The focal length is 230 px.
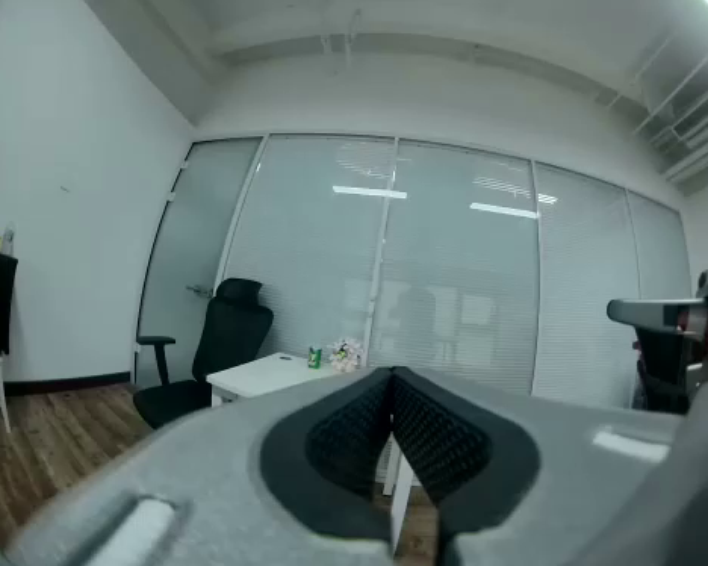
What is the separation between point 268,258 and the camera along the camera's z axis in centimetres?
156.4

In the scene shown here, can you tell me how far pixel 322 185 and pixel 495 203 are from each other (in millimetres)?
1257

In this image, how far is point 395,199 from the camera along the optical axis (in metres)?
1.469

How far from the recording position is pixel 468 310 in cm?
131.0

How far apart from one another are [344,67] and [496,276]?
238.6cm

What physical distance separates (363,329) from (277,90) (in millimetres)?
2345

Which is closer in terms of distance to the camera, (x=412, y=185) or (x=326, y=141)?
(x=412, y=185)

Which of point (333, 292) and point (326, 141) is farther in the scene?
point (326, 141)

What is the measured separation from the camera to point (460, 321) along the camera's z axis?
4.300 ft

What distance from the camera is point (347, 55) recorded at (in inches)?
55.47

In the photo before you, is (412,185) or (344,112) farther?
(344,112)

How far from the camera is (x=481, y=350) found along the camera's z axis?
4.157ft

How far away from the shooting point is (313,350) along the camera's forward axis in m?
1.206

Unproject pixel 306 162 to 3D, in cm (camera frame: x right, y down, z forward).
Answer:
(-38.8, -91.2, 161.9)

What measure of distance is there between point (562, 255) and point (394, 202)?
4.273 ft

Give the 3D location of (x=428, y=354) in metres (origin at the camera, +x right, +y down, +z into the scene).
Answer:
(0.444, 0.447, 1.318)

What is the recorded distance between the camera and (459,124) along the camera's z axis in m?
1.461

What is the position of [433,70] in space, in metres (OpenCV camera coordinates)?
(0.690, -2.039, 1.557)

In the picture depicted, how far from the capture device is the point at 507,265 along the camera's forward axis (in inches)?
51.08

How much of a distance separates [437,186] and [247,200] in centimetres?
143.3

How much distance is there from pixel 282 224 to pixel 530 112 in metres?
2.395
